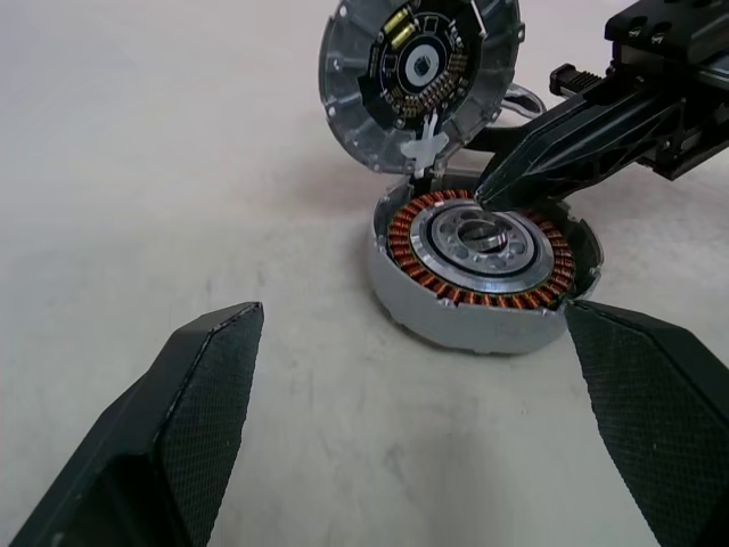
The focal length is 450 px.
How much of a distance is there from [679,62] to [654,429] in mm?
125

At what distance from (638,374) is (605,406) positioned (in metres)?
0.013

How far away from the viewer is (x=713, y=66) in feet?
0.438

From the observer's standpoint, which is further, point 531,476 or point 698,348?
point 531,476

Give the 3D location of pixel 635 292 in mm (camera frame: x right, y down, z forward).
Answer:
(112, 6, 183)

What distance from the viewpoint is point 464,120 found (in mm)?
170

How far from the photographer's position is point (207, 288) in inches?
6.56

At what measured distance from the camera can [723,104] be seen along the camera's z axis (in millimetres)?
144

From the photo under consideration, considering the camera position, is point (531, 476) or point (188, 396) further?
point (531, 476)

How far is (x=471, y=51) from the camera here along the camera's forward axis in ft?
0.511

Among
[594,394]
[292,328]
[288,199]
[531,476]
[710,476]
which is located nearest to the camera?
[710,476]

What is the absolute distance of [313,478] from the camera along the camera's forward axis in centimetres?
12.2

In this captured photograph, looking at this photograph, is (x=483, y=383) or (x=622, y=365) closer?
(x=622, y=365)

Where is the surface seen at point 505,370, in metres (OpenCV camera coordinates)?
(0.048, 0.032, 0.153)

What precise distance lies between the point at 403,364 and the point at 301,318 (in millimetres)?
40

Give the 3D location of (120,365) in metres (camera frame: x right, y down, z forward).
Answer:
(-0.077, 0.028, 0.141)

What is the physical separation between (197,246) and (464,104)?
0.386ft

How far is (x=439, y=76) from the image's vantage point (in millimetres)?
159

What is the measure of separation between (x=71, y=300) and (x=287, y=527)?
110 mm

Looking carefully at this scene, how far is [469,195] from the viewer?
182mm

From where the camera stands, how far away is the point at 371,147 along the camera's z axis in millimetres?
162

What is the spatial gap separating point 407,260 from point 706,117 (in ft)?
0.367

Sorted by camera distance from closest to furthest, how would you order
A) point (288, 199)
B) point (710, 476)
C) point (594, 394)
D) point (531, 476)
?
point (710, 476) → point (594, 394) → point (531, 476) → point (288, 199)
